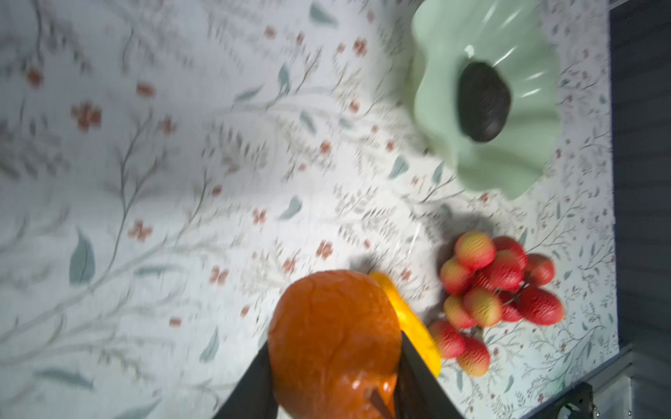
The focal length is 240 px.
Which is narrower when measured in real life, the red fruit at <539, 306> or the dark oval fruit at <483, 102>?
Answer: the red fruit
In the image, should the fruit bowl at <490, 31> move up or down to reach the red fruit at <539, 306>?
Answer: down
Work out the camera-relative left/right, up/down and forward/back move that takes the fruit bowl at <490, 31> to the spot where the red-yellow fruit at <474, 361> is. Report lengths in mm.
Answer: 27 mm to the left / 350 mm down / 14 mm back
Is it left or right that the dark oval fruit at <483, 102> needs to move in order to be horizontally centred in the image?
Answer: left
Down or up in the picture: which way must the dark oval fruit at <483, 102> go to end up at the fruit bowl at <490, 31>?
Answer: up
